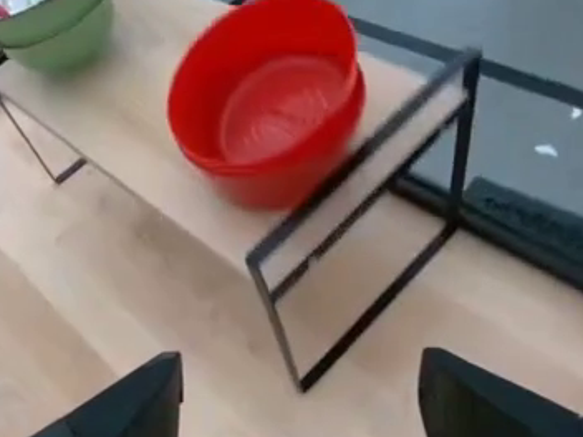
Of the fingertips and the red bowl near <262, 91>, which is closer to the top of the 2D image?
The red bowl near <262, 91>
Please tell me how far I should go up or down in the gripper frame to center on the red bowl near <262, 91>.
Up 1.9in
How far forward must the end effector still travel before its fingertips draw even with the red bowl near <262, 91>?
About 11.0in
